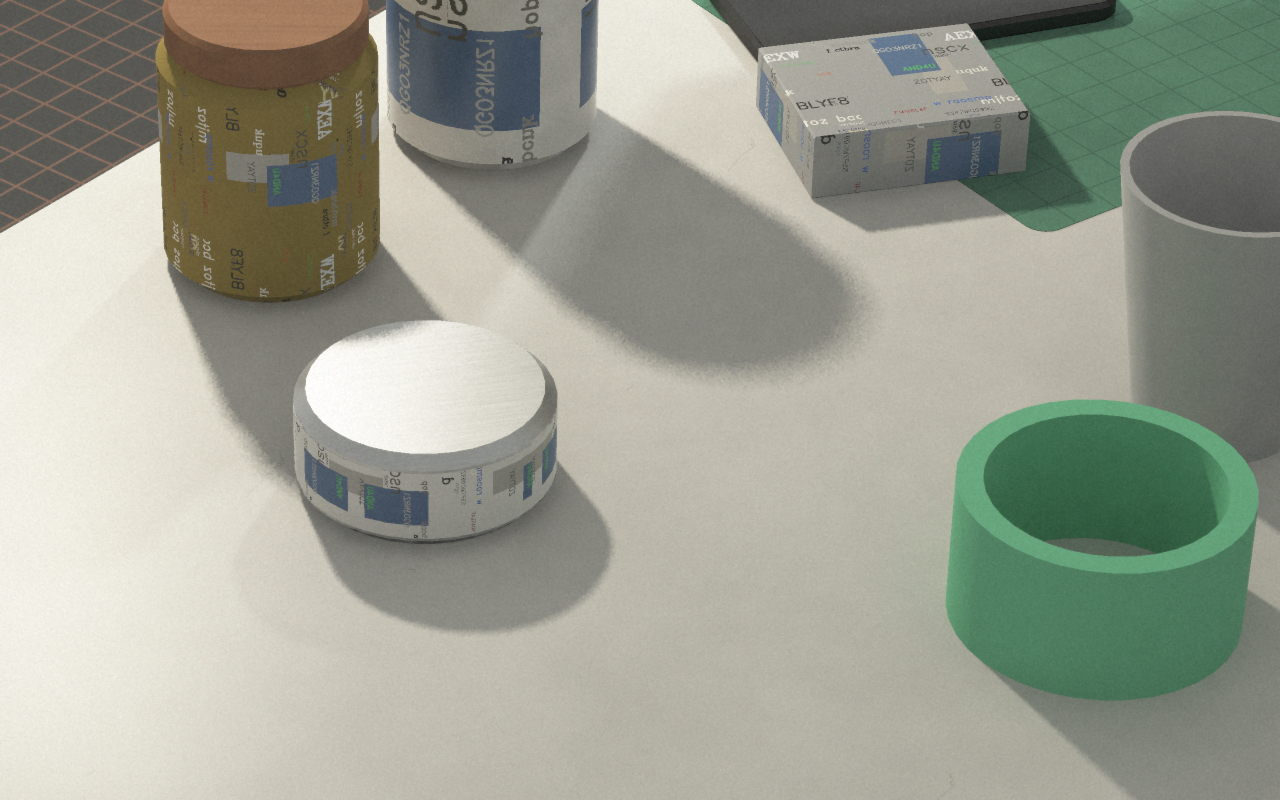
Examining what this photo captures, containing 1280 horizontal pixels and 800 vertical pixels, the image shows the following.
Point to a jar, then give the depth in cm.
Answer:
[269, 144], 143.8 cm

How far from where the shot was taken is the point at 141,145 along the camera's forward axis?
10.391ft

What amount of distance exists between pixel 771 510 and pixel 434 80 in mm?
242

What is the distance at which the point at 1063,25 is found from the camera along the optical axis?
5.423 ft

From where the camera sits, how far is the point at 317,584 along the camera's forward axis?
134.6 cm

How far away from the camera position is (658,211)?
5.040ft

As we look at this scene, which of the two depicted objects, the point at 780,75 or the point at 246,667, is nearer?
the point at 246,667

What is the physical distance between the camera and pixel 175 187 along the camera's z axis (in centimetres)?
146.5

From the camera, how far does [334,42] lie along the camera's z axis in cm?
143.2

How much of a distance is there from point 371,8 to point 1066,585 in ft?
6.961

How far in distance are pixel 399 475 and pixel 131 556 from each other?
90 mm

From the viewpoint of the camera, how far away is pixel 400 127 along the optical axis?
1561 millimetres

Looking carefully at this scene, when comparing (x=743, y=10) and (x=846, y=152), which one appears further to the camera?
(x=743, y=10)

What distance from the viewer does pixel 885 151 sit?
1.542 metres

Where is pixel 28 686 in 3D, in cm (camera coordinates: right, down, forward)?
(-18.5, 8.7, 129.9)

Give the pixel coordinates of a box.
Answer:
(891,110)

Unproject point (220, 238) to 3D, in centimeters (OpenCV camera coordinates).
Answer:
(-14.3, -5.5, 146.2)

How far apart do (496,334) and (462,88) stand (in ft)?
0.520

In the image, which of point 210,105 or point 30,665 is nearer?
point 30,665
